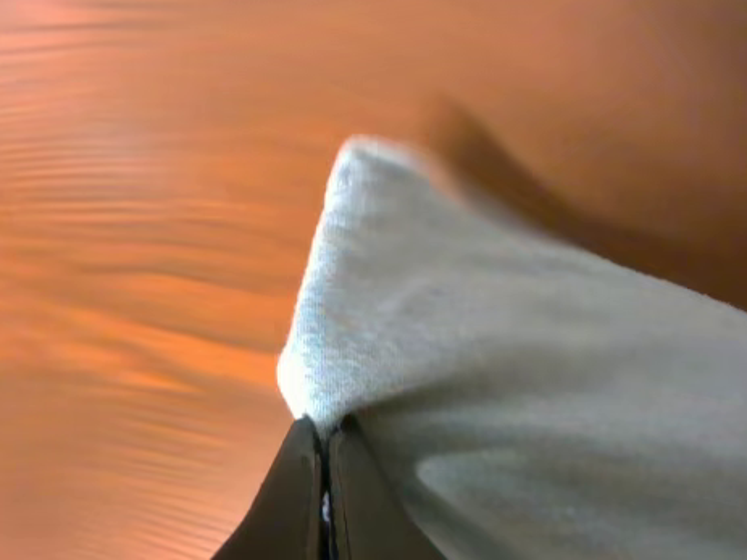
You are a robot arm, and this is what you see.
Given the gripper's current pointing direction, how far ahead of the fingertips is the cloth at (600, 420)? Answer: 4.9 centimetres forward.
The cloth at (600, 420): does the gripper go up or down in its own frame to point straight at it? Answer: Down.
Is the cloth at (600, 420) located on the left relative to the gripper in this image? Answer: No
